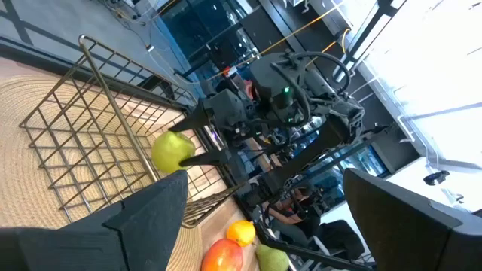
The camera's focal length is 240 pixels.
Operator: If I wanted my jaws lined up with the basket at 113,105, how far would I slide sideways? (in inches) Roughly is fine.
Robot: left 5 in
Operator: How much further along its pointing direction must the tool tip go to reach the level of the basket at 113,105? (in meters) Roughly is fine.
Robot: approximately 0.11 m
